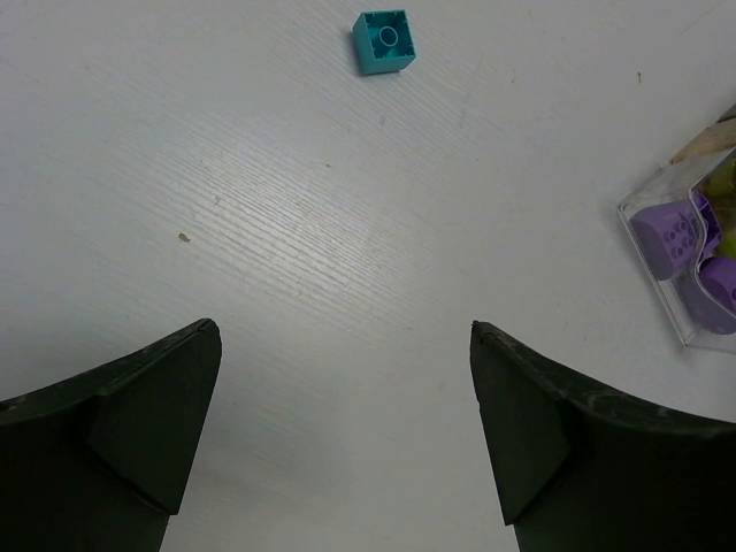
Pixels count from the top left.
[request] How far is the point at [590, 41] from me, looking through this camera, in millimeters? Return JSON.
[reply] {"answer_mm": 378}
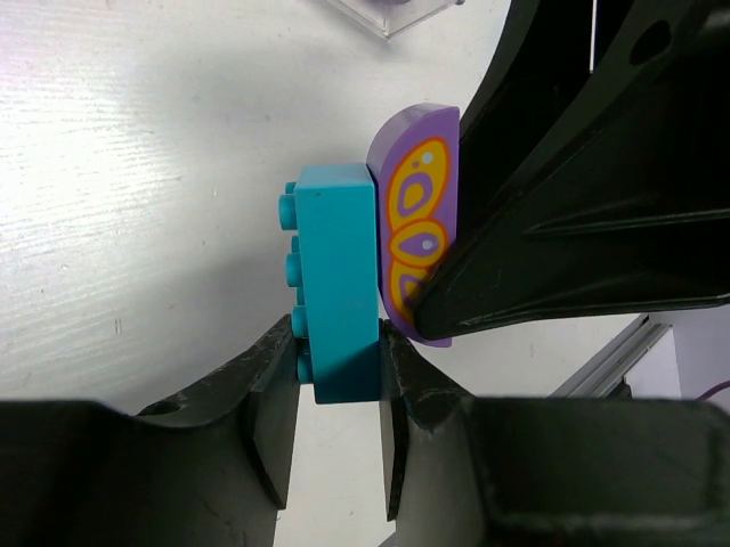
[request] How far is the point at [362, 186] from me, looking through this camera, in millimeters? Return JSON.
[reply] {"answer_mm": 105}
